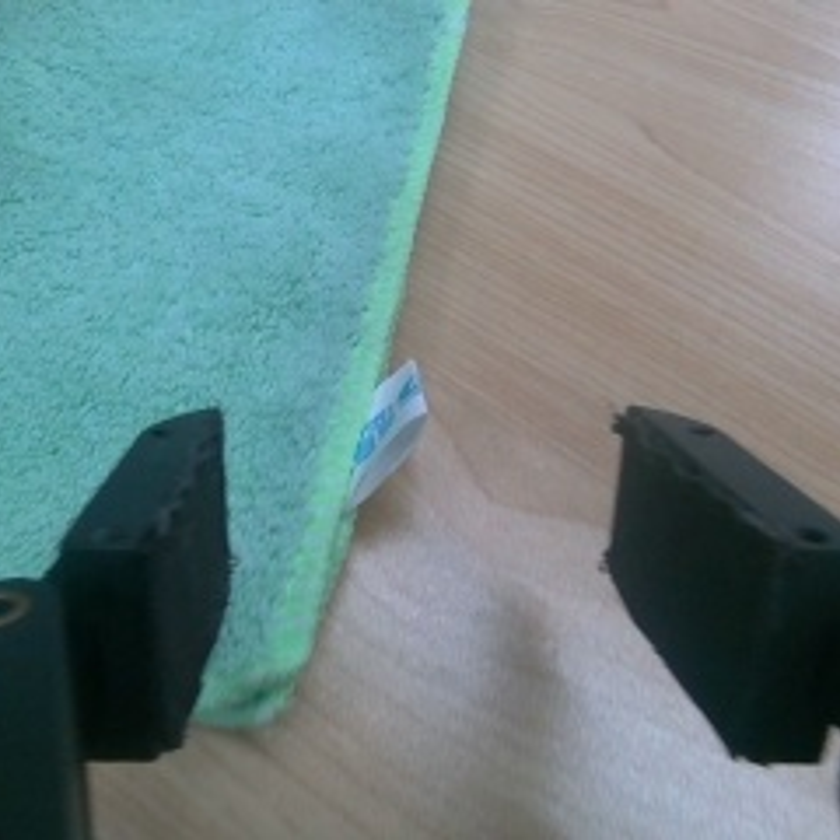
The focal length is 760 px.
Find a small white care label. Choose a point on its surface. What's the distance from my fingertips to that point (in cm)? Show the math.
Where the fingertips would meet: pixel (415, 463), depth ≈ 11.2 cm
Small white care label: pixel (400, 411), depth ≈ 13.6 cm
Forward = object depth − fingertip depth = 13.6 − 11.2 = 2.4 cm
Right of the fingertips ≈ -0.1 cm
Down from the fingertips ≈ -0.8 cm
Total distance = √(forward² + right² + down²) = √(2.4² + (-0.1)² + (-0.8)²) = 2.5 cm
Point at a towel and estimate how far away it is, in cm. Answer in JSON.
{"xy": [96, 257], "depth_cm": 16.4}
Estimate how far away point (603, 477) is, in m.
0.147
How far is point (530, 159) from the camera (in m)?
0.187
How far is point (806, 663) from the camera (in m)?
0.070
